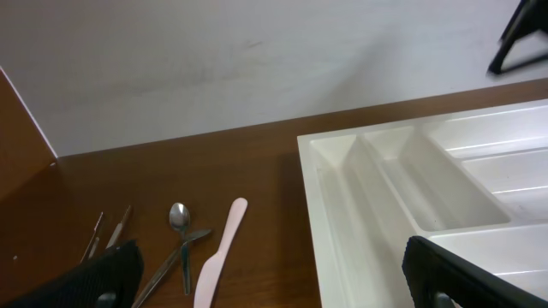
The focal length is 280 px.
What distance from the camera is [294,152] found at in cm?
49.4

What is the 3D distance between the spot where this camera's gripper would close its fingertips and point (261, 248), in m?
0.24

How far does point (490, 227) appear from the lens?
0.23 metres

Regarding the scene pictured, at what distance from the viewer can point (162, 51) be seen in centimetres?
55.3

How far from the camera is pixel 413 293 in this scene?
0.295 ft

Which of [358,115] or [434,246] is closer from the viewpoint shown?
[434,246]

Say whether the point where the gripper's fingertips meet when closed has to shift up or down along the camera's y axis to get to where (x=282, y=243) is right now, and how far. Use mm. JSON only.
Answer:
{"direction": "down", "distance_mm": 69}

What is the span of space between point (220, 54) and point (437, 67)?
17.68 inches

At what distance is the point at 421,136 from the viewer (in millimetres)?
390

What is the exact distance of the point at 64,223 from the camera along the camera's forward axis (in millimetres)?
422

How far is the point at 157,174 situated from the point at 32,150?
13.28 inches

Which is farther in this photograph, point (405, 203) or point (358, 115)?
point (358, 115)

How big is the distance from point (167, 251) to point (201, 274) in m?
0.07

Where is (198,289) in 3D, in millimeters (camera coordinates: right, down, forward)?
(-80, 140, 287)

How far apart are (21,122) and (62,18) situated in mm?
248

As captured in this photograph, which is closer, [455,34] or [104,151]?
[455,34]

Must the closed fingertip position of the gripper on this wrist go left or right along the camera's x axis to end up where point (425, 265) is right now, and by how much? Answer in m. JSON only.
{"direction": "right", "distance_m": 0.046}

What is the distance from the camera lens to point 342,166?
17.08 inches

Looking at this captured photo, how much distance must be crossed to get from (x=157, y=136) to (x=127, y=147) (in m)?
0.08

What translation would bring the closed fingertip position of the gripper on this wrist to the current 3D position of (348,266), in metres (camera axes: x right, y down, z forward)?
(0.076, 0.082, 0.191)

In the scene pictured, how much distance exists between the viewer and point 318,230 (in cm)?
27.5

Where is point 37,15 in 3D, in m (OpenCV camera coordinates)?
(-0.458, -0.267, 0.529)

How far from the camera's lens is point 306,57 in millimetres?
565

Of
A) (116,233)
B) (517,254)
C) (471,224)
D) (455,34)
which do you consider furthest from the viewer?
(455,34)

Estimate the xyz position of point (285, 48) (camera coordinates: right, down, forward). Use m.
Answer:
(0.020, -0.213, 0.556)

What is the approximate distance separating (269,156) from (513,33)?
0.35m

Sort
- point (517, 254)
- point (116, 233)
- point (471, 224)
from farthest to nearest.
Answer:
point (116, 233) → point (471, 224) → point (517, 254)
